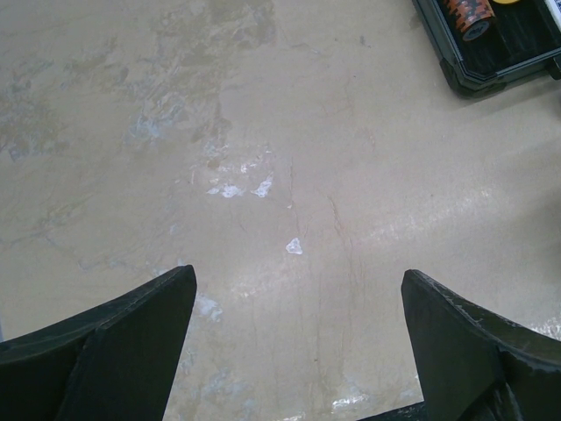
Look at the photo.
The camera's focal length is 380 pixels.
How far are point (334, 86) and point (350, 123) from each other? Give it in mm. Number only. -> 45
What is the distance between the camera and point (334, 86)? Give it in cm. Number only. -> 40.5
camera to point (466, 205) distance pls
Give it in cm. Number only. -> 36.3
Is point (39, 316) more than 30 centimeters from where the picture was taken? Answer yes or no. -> Yes.
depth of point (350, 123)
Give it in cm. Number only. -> 39.7
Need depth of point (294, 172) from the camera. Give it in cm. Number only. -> 40.2
